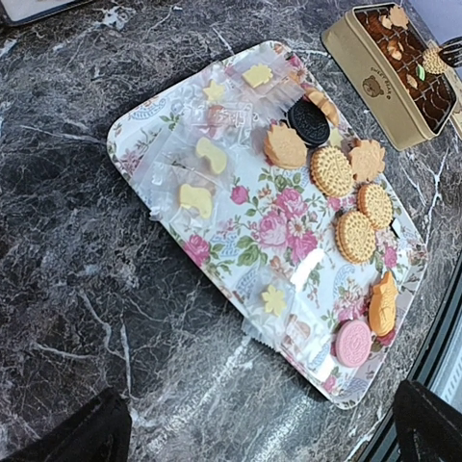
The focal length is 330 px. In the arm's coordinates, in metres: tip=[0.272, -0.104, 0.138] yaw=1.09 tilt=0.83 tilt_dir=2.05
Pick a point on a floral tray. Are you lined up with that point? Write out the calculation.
Floral tray: at (273, 220)
Going straight down, the gripper lands at: (159, 356)
Offset right in the picture ≈ 0.087 m
Offset up in the picture ≈ 0.099 m
Picture right, in the arm's axes = (cos(yaw), sin(yaw)) = (cos(1.09), sin(1.09)) = (0.462, 0.887)
Picture up, in the arm's axes = (-sin(yaw), cos(yaw)) = (-0.887, 0.462)
Move = offset right * picture right + offset up * picture up = 0.087 * (0.462, 0.887) + 0.099 * (-0.887, 0.462) = (-0.048, 0.123) m
New position = tip + move = (0.272, -0.104) + (-0.048, 0.123) = (0.224, 0.019) m
Distance to move = sqrt((-0.048)^2 + 0.123^2) = 0.132 m
Lined up (within 0.02 m)? 0.132 >= 0.02, so no
